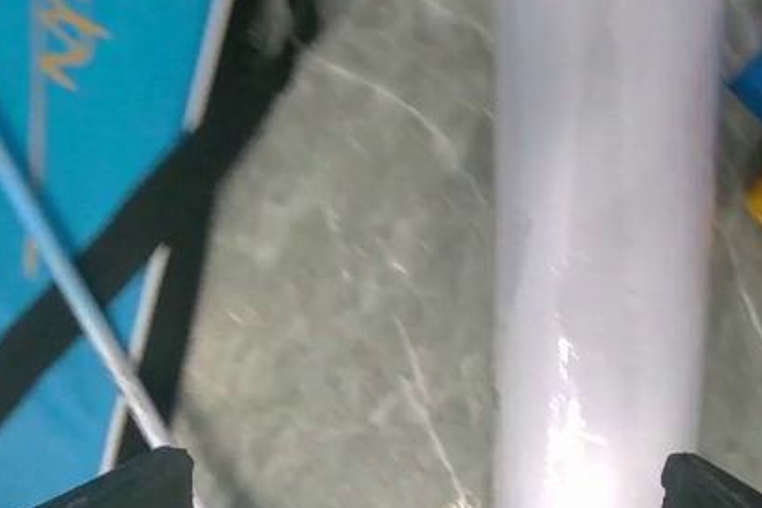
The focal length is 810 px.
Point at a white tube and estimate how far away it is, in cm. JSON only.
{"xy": [611, 27], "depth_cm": 21.4}
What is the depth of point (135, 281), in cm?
26.9
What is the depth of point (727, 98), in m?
0.272
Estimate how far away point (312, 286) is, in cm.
28.4
